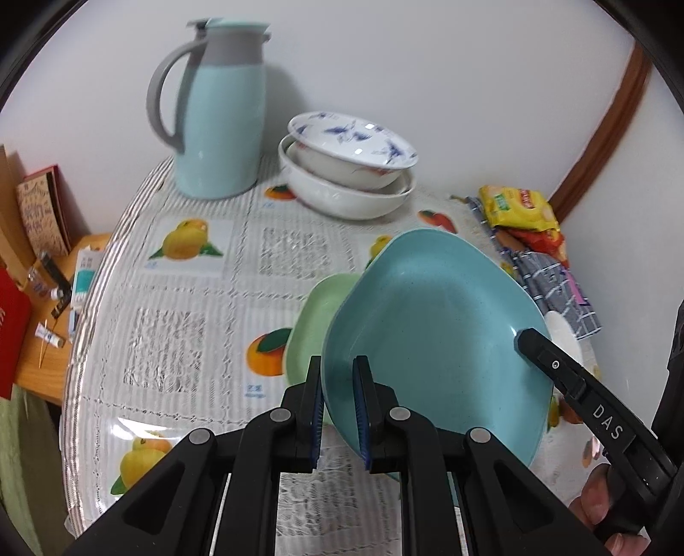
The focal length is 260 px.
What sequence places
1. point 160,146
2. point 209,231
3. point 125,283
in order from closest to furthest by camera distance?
point 125,283 → point 209,231 → point 160,146

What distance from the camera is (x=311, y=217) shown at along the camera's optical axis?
33.0 centimetres

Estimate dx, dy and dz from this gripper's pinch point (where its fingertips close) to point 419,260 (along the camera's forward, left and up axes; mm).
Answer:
(25, -51, 58)

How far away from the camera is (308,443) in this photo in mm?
68

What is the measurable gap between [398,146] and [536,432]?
0.391 meters

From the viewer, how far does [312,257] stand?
291 millimetres

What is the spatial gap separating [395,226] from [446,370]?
0.866 feet

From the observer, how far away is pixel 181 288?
0.225 metres

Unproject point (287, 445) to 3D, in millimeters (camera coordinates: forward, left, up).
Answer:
(68, 15, -43)

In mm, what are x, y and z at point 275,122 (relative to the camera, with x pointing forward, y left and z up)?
(353, 101, 286)

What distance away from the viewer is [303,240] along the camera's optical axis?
11.90 inches

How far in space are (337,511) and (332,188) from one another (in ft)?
1.011

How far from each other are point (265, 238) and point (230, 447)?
255mm

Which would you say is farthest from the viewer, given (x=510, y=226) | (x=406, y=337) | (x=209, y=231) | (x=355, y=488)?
(x=510, y=226)

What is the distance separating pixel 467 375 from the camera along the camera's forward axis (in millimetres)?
144

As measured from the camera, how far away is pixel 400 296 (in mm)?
149

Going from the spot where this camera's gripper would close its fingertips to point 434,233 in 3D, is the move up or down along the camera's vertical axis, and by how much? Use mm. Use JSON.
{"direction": "up", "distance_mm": 74}

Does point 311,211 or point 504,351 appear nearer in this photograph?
point 504,351

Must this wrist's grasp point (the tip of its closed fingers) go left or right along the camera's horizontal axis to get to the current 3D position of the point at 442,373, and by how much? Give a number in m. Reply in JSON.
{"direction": "right", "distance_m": 0.062}

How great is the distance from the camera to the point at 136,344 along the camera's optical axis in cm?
18.2

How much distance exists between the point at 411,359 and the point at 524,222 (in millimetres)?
478

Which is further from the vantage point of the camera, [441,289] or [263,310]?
[263,310]

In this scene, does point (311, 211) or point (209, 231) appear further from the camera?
point (311, 211)

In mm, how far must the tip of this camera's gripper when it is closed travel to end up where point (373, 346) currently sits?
22

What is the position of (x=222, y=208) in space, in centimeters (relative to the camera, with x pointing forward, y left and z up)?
(29.9, 14.6, 11.4)

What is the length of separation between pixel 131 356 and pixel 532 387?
1.024ft

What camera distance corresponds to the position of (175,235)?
255mm
